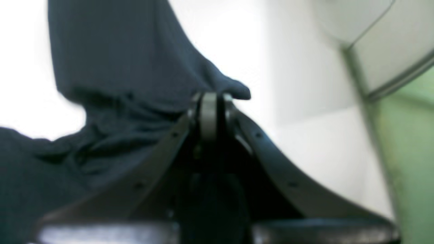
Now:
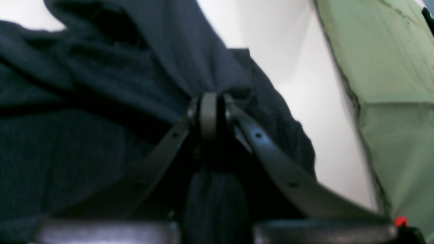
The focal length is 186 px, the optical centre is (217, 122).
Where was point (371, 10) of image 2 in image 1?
[433, 125]
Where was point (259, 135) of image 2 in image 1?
on the gripper
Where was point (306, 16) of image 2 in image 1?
[357, 156]
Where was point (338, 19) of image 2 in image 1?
[397, 152]
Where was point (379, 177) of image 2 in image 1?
out of view
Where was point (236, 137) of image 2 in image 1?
on the gripper
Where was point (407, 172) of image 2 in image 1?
out of view
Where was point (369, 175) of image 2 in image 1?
out of view
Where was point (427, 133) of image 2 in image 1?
out of view
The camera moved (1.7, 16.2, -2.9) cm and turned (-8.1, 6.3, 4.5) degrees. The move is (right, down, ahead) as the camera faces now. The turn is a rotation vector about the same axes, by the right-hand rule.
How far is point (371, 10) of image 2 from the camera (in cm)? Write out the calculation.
In image 1: (433, 125)
Lens distortion: too large to triangulate
Estimated depth ≈ 38.0 cm
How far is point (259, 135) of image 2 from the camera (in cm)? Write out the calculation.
In image 1: it moves with the camera, so can't triangulate
Estimated depth ≈ 8.3 cm
